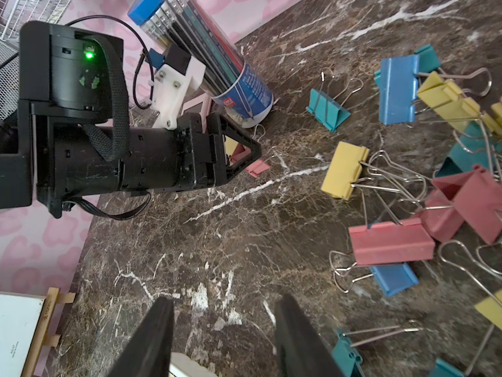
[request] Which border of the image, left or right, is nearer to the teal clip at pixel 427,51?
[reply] Right
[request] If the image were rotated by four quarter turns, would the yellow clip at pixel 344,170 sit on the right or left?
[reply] Right
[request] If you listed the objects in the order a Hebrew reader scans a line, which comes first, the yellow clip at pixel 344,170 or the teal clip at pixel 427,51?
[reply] The teal clip
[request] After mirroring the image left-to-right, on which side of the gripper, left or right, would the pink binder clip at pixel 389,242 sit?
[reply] Left
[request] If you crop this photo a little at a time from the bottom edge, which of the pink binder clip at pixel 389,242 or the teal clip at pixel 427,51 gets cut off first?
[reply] The pink binder clip
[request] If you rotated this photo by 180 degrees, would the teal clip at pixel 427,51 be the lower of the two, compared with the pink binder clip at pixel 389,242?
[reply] Yes
